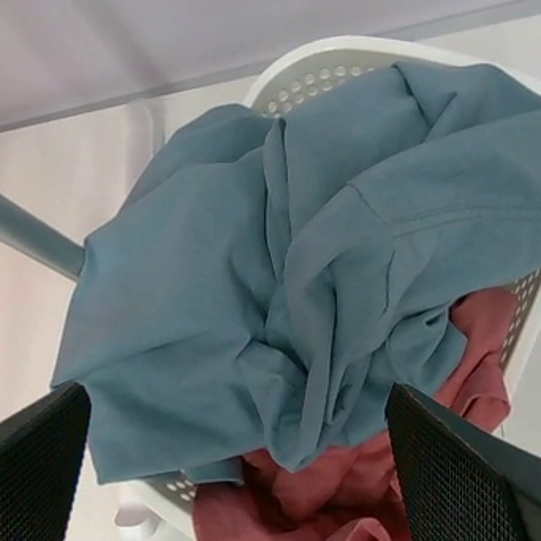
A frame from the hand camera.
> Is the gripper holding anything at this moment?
The gripper's fingers are open and do not appear to be grasping anything.
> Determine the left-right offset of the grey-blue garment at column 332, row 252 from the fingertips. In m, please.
0.042 metres to the right
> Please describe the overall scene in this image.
The image looks down on a pale, perforated basket containing crumpled fabric. A grey-blue cloth item lies on top and spills over the side, with a reddish cloth item partly visible beneath it. Two dark, textured gripper fingers appear at the lower left and lower right edges.
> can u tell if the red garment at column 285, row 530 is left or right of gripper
right
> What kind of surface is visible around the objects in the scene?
A pale, light-coloured surface
